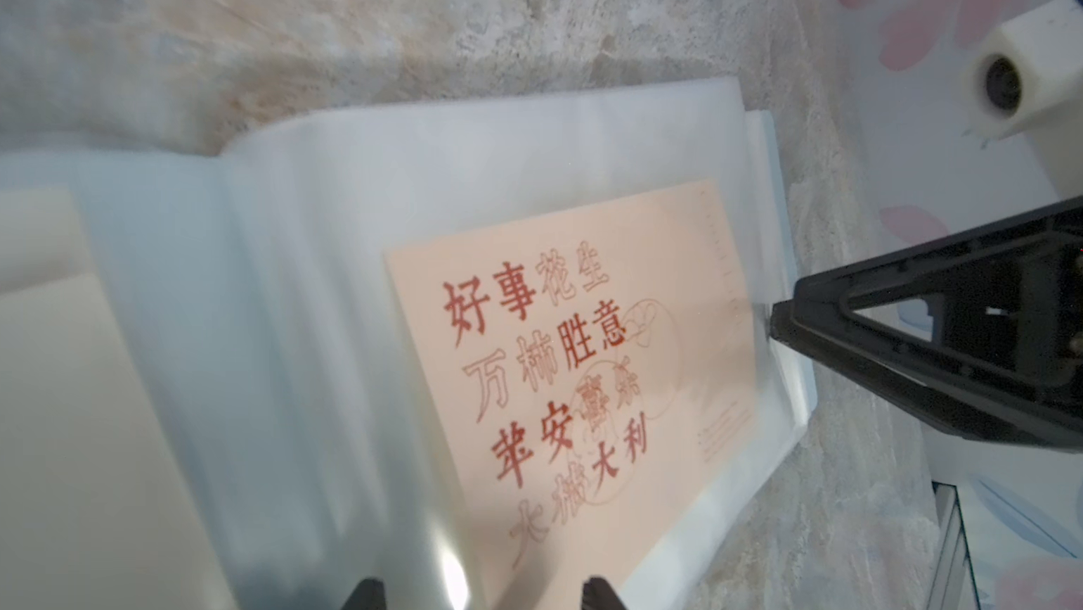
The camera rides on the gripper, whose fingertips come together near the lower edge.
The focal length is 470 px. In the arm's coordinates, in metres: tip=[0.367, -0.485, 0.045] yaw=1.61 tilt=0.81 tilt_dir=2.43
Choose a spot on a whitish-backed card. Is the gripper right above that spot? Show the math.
Whitish-backed card: pixel (582, 315)
Where the gripper would land: (475, 588)
Offset right in the picture ≈ 0.033 m
Offset up in the picture ≈ 0.056 m
Picture right, in the arm's axes = (cos(yaw), sin(yaw)) = (cos(1.61), sin(1.61)) = (-0.039, 0.999)
Picture up, in the arm's axes = (-sin(yaw), cos(yaw)) = (-0.999, -0.039)
Move = offset right × picture right + offset up × picture up = 0.033 × (-0.039, 0.999) + 0.056 × (-0.999, -0.039) = (-0.057, 0.031) m
New position = tip + move = (0.367, -0.485) + (-0.057, 0.031) = (0.310, -0.454) m
Length of the move = √((-0.057)² + 0.031²) = 0.065 m
Lined up (within 0.02 m)? 0.065 ≥ 0.02, so no
